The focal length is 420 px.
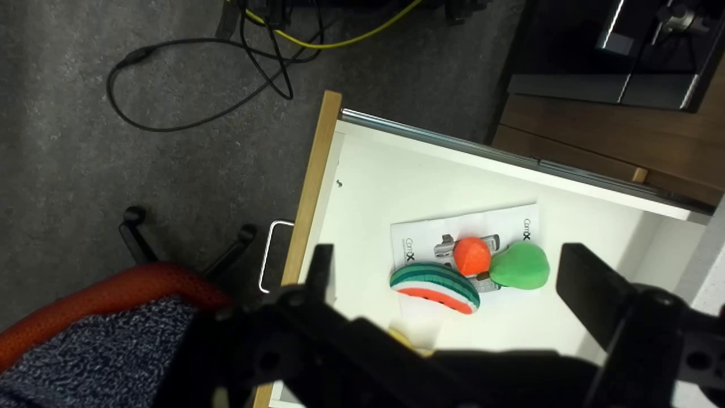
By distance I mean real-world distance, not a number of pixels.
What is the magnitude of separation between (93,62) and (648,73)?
131.1 cm

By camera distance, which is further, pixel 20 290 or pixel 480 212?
pixel 20 290

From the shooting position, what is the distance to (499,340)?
658 mm

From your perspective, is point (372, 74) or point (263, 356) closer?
point (263, 356)

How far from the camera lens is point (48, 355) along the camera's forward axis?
78.4cm

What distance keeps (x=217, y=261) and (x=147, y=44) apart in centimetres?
65.1

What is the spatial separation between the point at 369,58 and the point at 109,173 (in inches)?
33.27

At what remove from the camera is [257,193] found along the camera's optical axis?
1293mm

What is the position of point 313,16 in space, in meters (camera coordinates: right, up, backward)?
(-0.139, 0.518, -1.146)

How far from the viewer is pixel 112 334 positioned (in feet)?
2.613

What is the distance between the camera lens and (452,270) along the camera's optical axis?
1.904 ft

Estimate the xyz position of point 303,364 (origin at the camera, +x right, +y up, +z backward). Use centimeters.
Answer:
(-1.7, -4.4, -11.6)

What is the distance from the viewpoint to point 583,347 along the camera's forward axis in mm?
660

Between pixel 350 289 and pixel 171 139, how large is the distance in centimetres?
88.2

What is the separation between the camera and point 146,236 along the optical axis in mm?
1310

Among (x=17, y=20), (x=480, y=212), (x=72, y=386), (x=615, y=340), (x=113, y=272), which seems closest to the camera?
(x=615, y=340)

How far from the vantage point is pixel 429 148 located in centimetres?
46.3
